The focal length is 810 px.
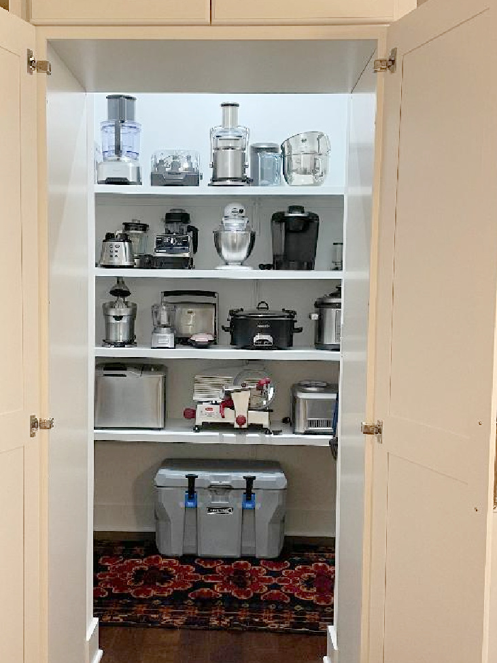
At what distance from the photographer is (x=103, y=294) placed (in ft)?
14.8

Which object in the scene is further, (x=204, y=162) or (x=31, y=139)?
(x=204, y=162)

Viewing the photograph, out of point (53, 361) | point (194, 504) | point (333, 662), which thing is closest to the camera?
point (53, 361)

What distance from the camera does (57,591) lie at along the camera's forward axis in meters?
2.40

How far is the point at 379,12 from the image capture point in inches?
83.7

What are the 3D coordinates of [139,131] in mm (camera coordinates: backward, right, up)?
(-4285, -574, 1051)

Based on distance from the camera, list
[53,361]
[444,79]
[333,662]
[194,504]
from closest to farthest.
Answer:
[444,79] < [53,361] < [333,662] < [194,504]

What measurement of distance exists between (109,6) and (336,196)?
227 centimetres

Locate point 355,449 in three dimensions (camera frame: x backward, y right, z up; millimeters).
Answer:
(-2449, 319, -356)

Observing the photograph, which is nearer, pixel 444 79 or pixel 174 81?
pixel 444 79

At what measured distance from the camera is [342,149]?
14.5 ft

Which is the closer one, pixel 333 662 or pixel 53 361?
pixel 53 361

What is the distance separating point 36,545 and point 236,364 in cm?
247

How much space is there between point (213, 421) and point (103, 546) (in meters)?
0.96

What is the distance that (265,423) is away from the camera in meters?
4.24

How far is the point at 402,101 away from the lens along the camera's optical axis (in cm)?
212

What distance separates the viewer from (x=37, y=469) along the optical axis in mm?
2212

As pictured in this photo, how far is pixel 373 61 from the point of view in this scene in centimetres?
221

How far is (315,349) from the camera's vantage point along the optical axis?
434cm

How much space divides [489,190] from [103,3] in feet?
3.60

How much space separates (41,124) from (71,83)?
381mm

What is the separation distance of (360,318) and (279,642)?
5.19ft

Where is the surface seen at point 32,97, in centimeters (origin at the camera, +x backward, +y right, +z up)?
(-215, -57, 62)
